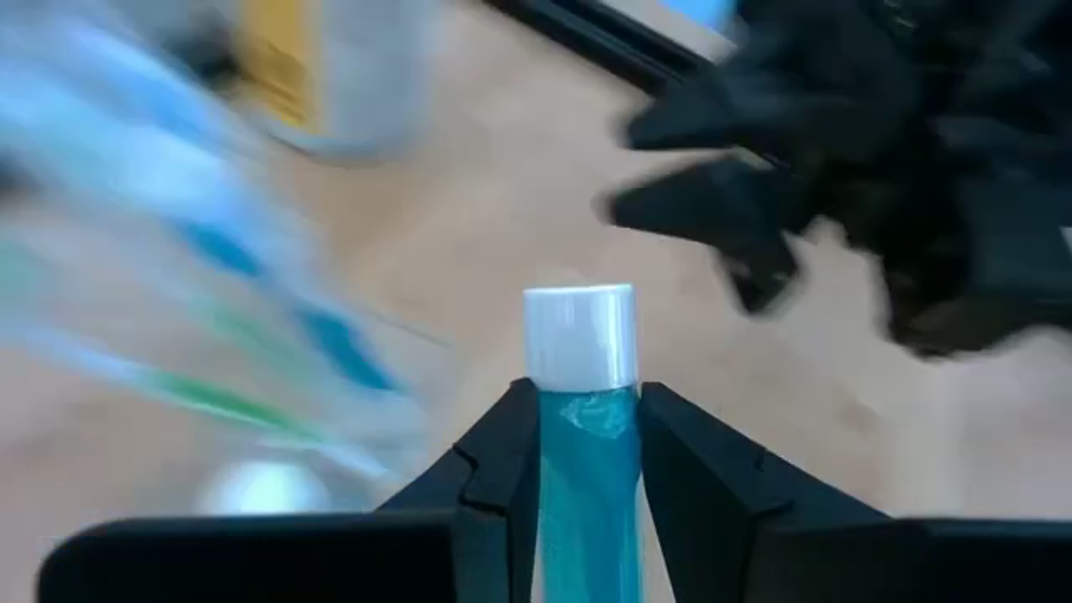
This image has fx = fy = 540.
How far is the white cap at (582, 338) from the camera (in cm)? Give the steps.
Real size: about 2.1 cm
Edges: (525, 340), (636, 337)
Apparent size = sqrt((636 - 525)^2 + (340 - 337)^2) = 111 px
Depth = focal length * real size / apparent size = 540 * 2.1 / 111 = 10.2 cm
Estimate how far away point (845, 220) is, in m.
0.208
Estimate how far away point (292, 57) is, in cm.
28.6
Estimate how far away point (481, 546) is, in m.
0.048
